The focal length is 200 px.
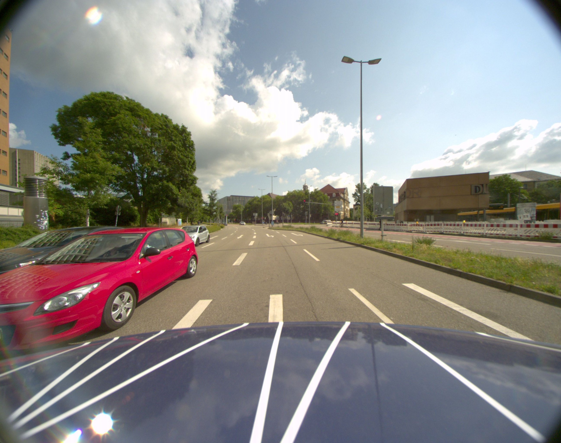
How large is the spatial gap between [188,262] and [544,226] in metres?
20.4

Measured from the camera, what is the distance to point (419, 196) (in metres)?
29.0

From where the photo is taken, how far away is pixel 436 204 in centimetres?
2811

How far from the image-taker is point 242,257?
9.18 meters

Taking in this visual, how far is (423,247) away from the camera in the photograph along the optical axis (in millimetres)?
9256

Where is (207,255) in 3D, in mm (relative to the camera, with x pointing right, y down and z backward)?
(-3835, 1644, -10180)

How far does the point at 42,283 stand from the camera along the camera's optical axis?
2695 millimetres

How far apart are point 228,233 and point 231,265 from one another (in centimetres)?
2034

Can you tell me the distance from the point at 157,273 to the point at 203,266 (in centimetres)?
388

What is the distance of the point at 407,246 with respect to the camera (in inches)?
420

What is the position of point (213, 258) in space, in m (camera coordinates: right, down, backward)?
(-3.24, 1.64, -9.37)

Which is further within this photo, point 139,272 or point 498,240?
point 498,240

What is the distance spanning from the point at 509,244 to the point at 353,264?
38.9ft

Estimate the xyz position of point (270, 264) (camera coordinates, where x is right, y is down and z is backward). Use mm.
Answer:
(-415, 1561, -7621)

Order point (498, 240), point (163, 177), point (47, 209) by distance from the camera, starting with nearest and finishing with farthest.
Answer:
point (47, 209), point (498, 240), point (163, 177)

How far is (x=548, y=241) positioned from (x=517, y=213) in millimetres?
8607

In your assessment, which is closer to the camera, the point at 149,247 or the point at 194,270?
the point at 149,247

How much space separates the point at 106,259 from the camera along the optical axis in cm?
413

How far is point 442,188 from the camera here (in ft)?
91.2

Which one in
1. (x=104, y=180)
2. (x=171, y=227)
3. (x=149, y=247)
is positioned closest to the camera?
(x=149, y=247)

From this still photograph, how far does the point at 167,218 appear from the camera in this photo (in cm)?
4313

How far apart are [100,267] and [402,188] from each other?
40.7 m

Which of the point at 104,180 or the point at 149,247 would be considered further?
the point at 104,180
